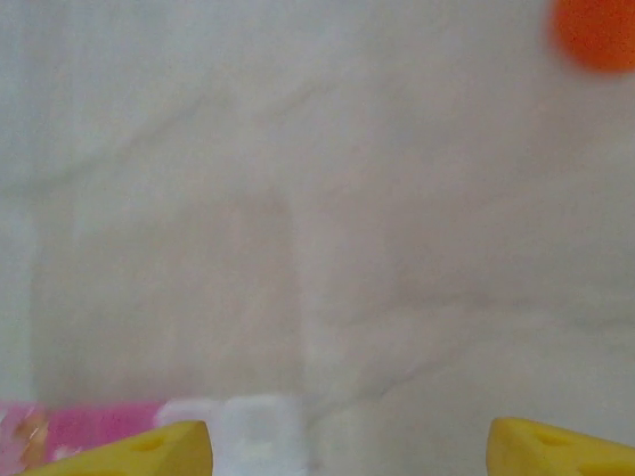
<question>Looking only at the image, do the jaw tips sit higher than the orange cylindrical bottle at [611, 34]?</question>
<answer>No.</answer>
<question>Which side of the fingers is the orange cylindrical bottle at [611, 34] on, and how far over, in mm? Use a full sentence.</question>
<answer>The left/right displacement of the orange cylindrical bottle at [611, 34] relative to the tool tip is 96 millimetres to the right.</answer>
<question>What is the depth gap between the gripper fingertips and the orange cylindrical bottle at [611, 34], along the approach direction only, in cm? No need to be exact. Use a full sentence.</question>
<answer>Looking down the gripper's axis, the fingertips are behind the orange cylindrical bottle at [611, 34] by 12 centimetres.</answer>
